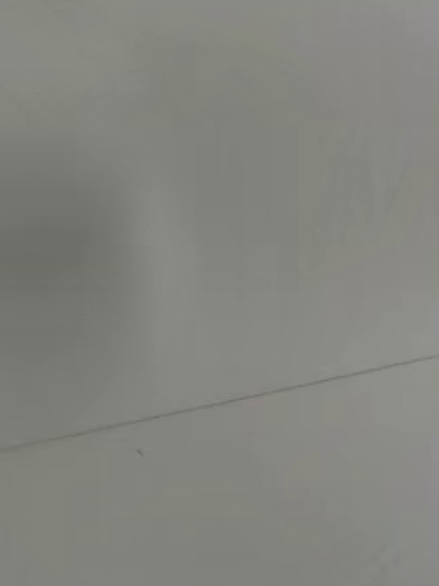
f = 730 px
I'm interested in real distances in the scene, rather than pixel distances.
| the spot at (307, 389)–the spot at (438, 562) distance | 7.5 cm |
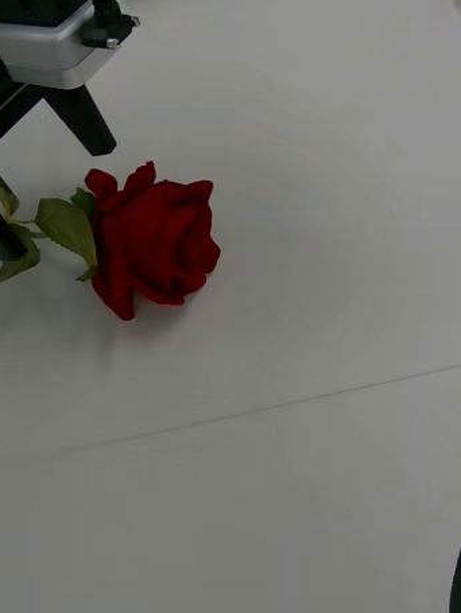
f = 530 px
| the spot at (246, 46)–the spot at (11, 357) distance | 30.1 cm |
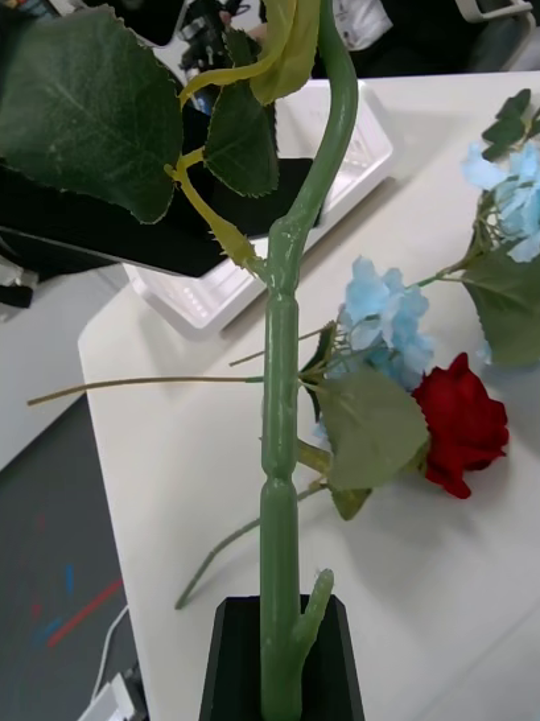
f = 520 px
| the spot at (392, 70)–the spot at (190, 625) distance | 137.8 cm |
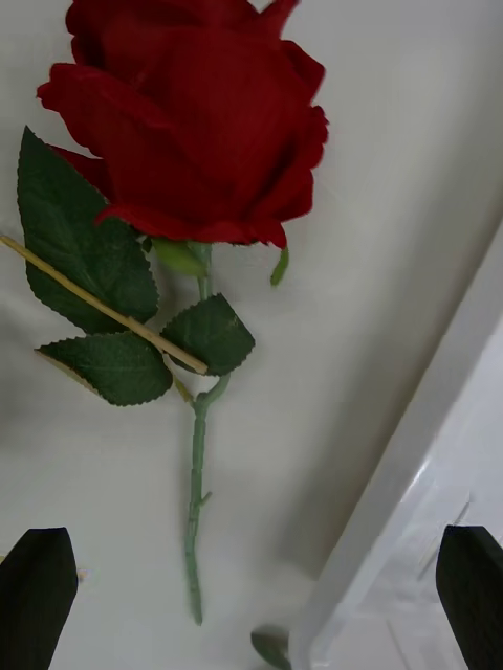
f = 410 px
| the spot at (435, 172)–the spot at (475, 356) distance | 7.3 cm |
